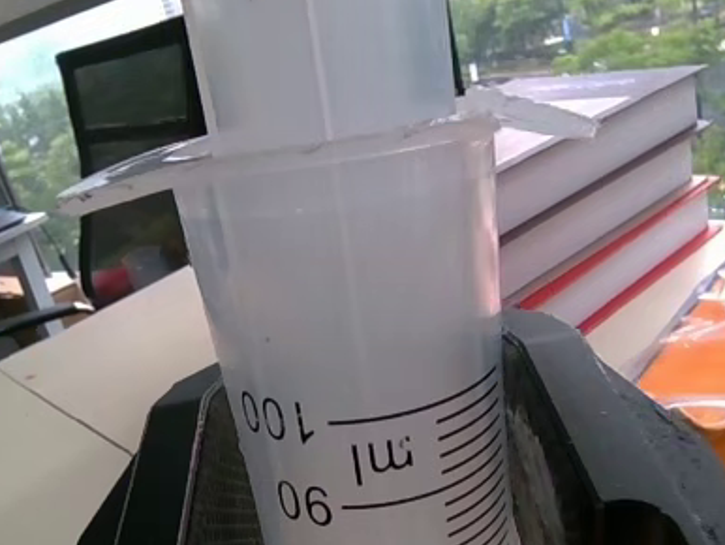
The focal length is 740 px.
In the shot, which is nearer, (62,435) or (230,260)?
(230,260)

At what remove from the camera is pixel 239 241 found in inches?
2.84

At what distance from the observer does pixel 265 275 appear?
72 mm

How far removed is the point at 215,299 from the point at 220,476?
0.061 feet

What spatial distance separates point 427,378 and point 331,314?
0.012 meters

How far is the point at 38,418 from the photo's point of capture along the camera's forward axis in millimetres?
471

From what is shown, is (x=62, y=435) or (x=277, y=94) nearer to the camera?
(x=277, y=94)

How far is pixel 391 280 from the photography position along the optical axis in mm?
72

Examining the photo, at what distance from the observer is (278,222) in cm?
7.0

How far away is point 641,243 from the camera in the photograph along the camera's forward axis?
0.465 m

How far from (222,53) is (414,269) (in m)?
0.028

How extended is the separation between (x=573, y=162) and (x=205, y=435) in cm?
37.1

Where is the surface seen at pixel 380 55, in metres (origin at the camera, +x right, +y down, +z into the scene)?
(0.002, -0.020, 0.070)

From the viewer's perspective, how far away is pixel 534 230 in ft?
1.326

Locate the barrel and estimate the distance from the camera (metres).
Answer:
(367,444), 0.075 metres

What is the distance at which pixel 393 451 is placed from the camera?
76 millimetres

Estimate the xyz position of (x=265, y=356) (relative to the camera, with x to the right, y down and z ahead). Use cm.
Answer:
(-1.0, 0.9, 7.5)
